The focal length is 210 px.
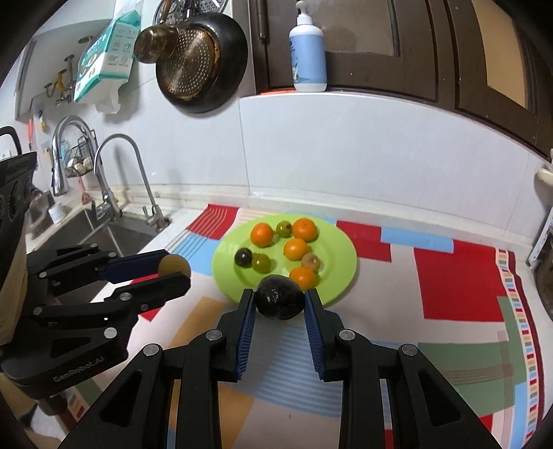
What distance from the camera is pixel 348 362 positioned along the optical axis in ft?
0.206

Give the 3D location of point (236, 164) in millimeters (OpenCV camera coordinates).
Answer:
(-88, -148, 410)

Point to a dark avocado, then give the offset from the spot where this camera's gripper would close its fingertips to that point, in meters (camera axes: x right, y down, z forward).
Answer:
(280, 301), offset (-0.001, -0.005, -0.026)

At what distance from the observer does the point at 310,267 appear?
0.281 m

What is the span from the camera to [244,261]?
304mm

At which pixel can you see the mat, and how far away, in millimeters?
(449, 283), 253 millimeters

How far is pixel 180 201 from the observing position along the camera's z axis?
0.508 meters

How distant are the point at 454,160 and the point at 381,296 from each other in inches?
10.31

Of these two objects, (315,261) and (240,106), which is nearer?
(315,261)

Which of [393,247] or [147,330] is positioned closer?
[147,330]

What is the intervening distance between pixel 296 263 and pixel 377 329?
15.4 centimetres

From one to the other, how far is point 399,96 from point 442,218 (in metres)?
0.239

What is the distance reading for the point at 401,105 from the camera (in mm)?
241

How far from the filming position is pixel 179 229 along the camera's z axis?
43.2 cm

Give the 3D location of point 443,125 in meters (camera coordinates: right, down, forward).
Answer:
(0.260, -0.178, 0.228)

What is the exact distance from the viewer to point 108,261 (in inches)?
4.45

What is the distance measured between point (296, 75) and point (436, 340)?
0.440 meters

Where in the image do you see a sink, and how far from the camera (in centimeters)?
(114, 235), 47.3 centimeters

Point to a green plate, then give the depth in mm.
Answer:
(340, 256), 309 mm

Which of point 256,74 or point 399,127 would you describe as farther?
point 256,74

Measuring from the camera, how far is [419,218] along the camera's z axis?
12.89 inches
